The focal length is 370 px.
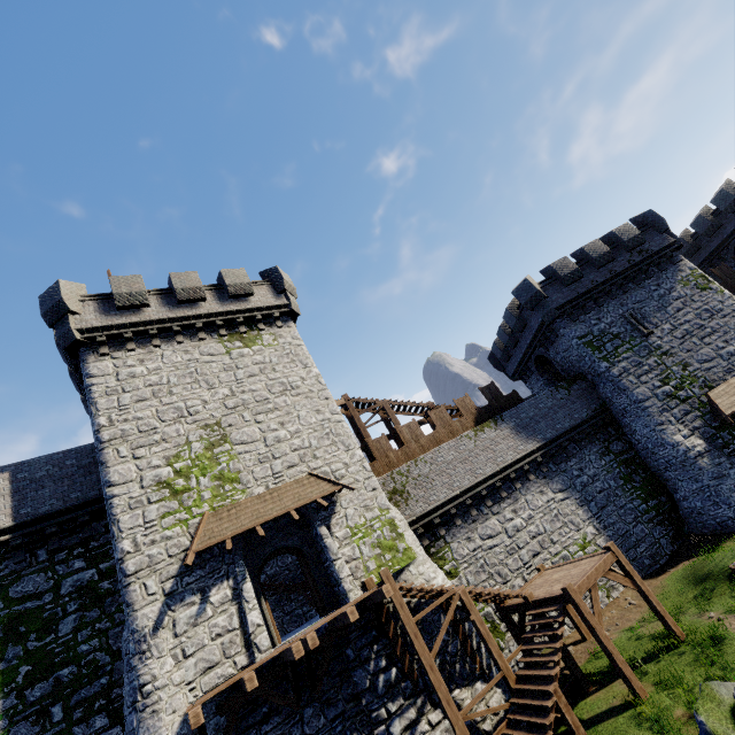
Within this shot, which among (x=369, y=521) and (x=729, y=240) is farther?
(x=729, y=240)

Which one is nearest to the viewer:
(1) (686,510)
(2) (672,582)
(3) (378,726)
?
(3) (378,726)

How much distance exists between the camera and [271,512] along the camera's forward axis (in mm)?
13625

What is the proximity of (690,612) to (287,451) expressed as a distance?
1680 cm

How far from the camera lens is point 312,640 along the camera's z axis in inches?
410

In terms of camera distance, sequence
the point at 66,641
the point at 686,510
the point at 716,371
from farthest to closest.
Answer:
the point at 716,371
the point at 686,510
the point at 66,641

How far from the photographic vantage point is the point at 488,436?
2077 centimetres

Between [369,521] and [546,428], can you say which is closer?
[369,521]

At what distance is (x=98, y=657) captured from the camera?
12.5 meters

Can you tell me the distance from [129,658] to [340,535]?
729 cm

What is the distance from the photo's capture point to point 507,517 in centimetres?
1900

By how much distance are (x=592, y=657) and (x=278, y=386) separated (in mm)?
16798

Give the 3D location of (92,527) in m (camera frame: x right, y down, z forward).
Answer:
(-10.93, 6.37, 14.60)

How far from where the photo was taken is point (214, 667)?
11.1 metres

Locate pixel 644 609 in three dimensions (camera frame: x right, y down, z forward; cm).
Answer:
(1189, 1036, 1575)

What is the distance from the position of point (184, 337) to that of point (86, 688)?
13.3 m

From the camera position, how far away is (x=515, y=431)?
2111 centimetres

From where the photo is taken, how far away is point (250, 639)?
11641mm

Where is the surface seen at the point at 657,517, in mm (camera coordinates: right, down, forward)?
(15596, 8061, 19766)

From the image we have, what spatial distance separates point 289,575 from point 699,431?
23.5m

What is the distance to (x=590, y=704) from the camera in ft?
37.8

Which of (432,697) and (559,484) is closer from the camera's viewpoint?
(432,697)

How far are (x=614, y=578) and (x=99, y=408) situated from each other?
66.3ft
